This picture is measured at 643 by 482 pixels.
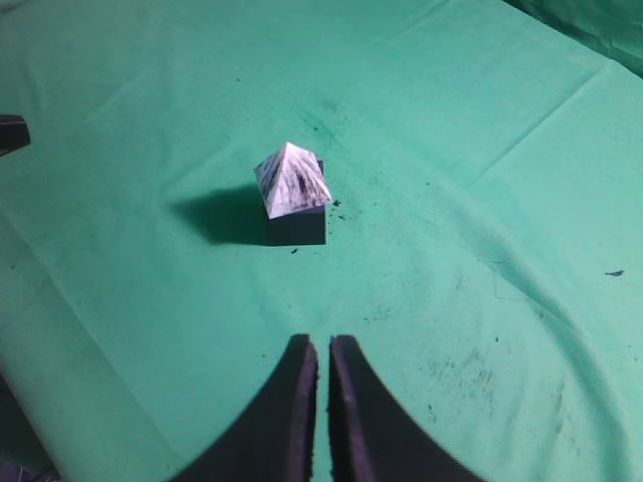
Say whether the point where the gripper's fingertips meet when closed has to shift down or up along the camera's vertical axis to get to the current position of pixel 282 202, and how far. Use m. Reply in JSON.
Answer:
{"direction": "up", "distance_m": 0.043}

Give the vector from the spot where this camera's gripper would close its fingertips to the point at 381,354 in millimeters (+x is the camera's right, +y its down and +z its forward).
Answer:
(52, 92, 316)

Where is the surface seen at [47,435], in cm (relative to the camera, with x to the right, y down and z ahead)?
(-22.3, 17.2, 40.2)

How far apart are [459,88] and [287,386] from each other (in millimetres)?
569

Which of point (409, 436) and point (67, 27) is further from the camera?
point (67, 27)

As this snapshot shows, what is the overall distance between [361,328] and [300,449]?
38.3cm

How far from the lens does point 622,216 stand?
50.5 centimetres

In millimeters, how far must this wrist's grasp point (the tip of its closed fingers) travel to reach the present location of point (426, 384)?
335

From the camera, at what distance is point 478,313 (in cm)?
45.5

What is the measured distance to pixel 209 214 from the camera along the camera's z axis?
19.97 inches

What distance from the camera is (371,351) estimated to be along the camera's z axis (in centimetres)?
43.8

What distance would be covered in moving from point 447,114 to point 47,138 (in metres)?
0.458

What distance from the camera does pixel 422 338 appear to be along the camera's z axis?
444 mm

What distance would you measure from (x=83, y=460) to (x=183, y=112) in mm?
369

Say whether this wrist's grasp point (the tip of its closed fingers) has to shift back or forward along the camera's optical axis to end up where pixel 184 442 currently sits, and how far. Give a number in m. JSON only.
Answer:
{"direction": "forward", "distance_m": 0.277}

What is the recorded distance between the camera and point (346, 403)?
3.21 inches

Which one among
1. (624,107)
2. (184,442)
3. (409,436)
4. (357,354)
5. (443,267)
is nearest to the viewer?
(409,436)

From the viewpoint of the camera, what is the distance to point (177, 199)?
518 mm

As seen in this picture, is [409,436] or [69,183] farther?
[69,183]

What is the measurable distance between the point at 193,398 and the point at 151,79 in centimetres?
39.0

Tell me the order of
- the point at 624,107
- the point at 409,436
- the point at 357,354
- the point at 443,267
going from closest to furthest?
the point at 409,436, the point at 357,354, the point at 443,267, the point at 624,107

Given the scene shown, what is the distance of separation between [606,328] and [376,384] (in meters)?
0.441

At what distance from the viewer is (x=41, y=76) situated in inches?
24.12

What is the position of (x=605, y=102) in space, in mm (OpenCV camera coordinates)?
(329, -140, 582)

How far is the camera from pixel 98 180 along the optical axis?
532 mm

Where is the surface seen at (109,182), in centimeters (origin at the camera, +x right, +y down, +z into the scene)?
(-23.0, -4.3, 53.1)
